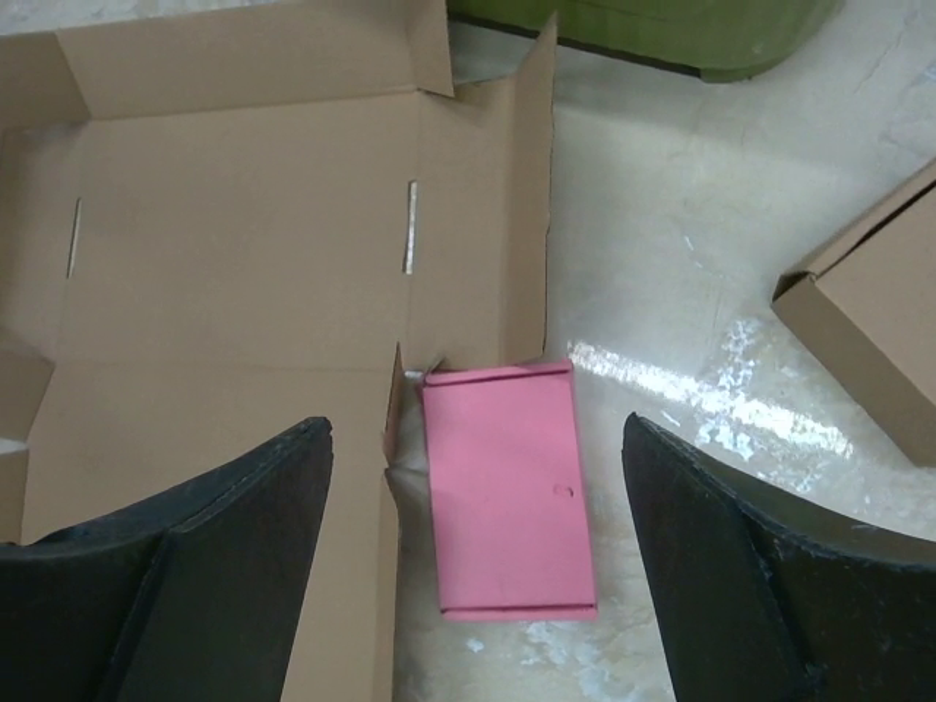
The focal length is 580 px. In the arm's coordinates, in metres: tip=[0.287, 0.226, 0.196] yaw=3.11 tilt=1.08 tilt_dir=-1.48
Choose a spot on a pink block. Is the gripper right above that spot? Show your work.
Pink block: at (505, 468)
Going straight down, the gripper lands at: (543, 449)
Offset right in the image ≈ -0.020 m
Offset up in the image ≈ -0.010 m
Image right, in the arm's axes = (cos(yaw), sin(yaw)) = (cos(3.11), sin(3.11)) = (-1.000, 0.032)
Image up, in the arm's axes = (-sin(yaw), cos(yaw)) = (-0.032, -1.000)
Move = offset right × image right + offset up × image up = -0.020 × (-1.000, 0.032) + (-0.010) × (-0.032, -1.000) = (0.020, 0.009) m
Goal = tip + move = (0.287, 0.226) + (0.020, 0.009) = (0.307, 0.235) m
Distance to move = √(0.020² + 0.009²) = 0.022 m
Lined up (within 0.02 m)? 0.022 ≥ 0.02, so no
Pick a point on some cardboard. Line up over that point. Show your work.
Cardboard: at (202, 249)
Going straight down, the gripper lands at: (543, 449)
Offset right in the image ≈ -0.228 m
Offset up in the image ≈ 0.134 m
Image right, in the arm's axes = (cos(yaw), sin(yaw)) = (cos(3.11), sin(3.11)) = (-1.000, 0.032)
Image up, in the arm's axes = (-sin(yaw), cos(yaw)) = (-0.032, -1.000)
Move = offset right × image right + offset up × image up = -0.228 × (-1.000, 0.032) + 0.134 × (-0.032, -1.000) = (0.224, -0.141) m
Goal = tip + move = (0.287, 0.226) + (0.224, -0.141) = (0.511, 0.085) m
Distance to move = √(0.224² + (-0.141)²) = 0.265 m
Lined up already (within 0.02 m)? 0.265 ≥ 0.02, so no
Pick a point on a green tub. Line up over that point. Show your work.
Green tub: at (723, 40)
Going straight down, the gripper lands at: (543, 449)
Offset right in the image ≈ 0.099 m
Offset up in the image ≈ 0.202 m
Image right, in the arm's axes = (cos(yaw), sin(yaw)) = (cos(3.11), sin(3.11)) = (-1.000, 0.032)
Image up, in the arm's axes = (-sin(yaw), cos(yaw)) = (-0.032, -1.000)
Move = offset right × image right + offset up × image up = 0.099 × (-1.000, 0.032) + 0.202 × (-0.032, -1.000) = (-0.105, -0.199) m
Goal = tip + move = (0.287, 0.226) + (-0.105, -0.199) = (0.182, 0.027) m
Distance to move = √((-0.105)² + (-0.199)²) = 0.225 m
Lined up already (within 0.02 m)? 0.225 ≥ 0.02, so no
